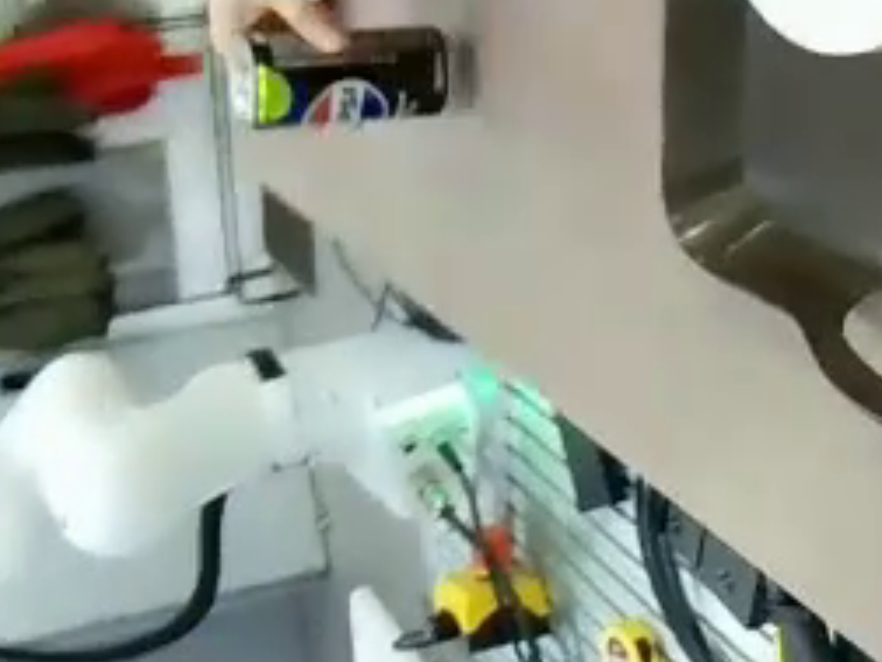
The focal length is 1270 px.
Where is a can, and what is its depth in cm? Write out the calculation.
Location: (390, 75)
Edges: (233, 84), (453, 72)
Span in pixels = sqrt((453 - 233)**2 + (84 - 72)**2) = 220 px
Actual span ~ 12.0 cm
Distance from the camera = focal length * actual span / span in pixels = 1270 * 12.0 / 220 = 69.3 cm
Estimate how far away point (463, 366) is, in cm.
114.5
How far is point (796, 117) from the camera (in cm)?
44.5
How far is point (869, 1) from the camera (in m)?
0.32
